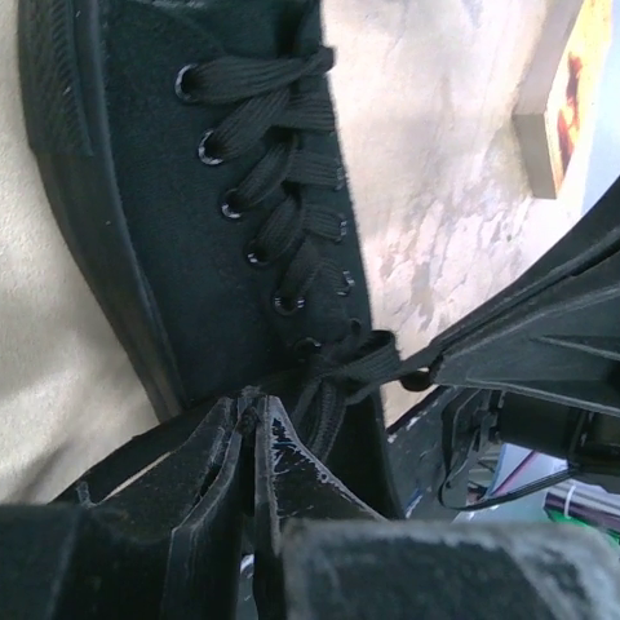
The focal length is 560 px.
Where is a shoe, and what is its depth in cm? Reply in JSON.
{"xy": [182, 125], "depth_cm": 13.8}
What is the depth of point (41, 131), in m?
0.136
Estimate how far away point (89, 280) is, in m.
0.161
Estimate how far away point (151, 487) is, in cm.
8.3
